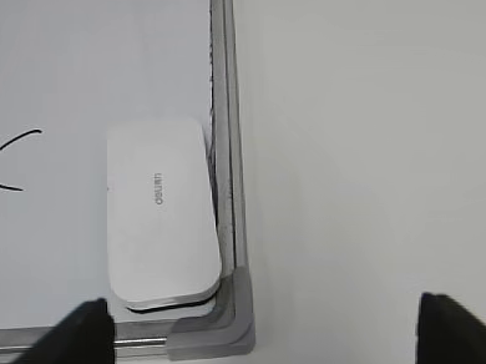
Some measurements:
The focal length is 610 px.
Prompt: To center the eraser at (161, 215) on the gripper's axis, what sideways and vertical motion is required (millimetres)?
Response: 56 millimetres to the left / 76 millimetres down

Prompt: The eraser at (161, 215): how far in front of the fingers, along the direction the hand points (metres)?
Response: approx. 0.225 metres

